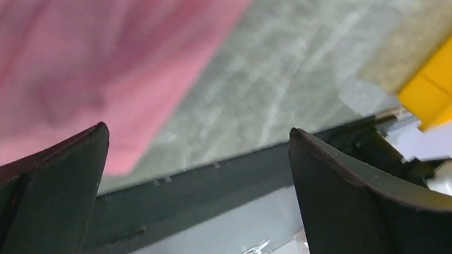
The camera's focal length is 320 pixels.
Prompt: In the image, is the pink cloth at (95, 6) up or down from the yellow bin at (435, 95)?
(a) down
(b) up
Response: b

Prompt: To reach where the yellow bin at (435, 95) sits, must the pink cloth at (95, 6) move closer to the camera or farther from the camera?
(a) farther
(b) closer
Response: a

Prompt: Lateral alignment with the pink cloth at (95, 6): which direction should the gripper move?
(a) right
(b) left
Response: b

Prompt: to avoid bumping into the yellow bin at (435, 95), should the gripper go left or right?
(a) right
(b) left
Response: b

